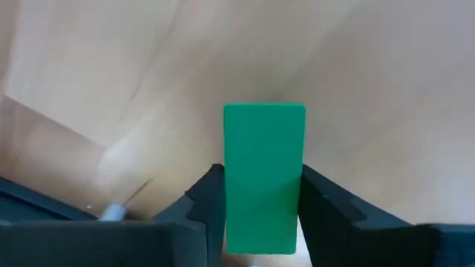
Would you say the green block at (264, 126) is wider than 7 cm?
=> no
